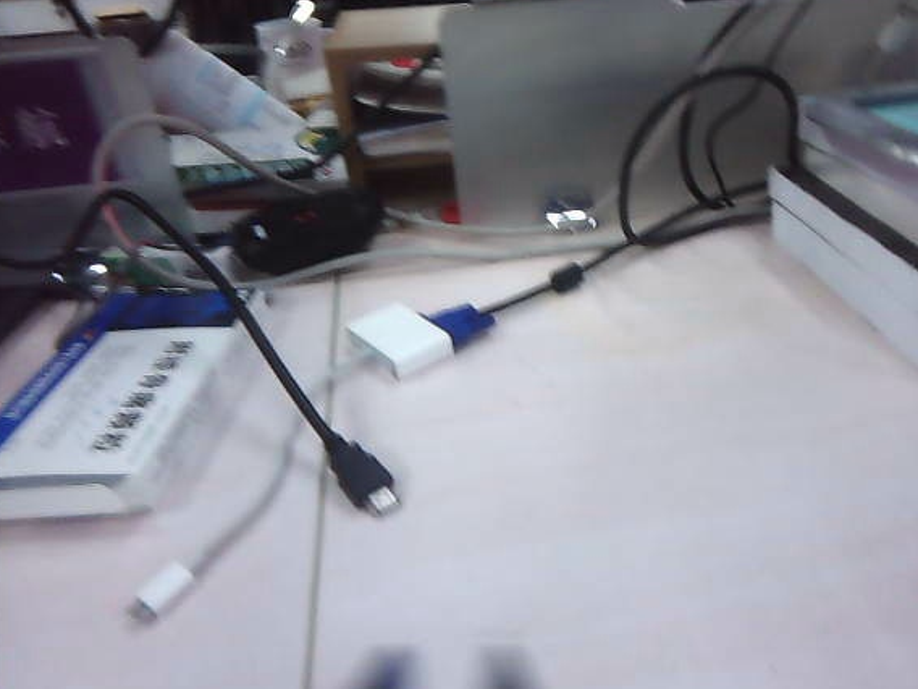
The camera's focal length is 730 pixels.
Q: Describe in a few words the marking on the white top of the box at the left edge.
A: A row of dark printed characters
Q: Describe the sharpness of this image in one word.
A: Blurry
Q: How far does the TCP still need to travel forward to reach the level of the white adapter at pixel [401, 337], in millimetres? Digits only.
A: 324
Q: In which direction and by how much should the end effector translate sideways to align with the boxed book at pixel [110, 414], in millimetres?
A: left 197
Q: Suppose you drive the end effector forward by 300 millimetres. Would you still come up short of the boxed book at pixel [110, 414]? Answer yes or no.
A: no
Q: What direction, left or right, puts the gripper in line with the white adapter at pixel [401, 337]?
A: left
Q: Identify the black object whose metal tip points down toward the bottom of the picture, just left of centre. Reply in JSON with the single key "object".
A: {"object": "cable connector"}
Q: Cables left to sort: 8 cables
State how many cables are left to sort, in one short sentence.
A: There are 8 cables left to sort.
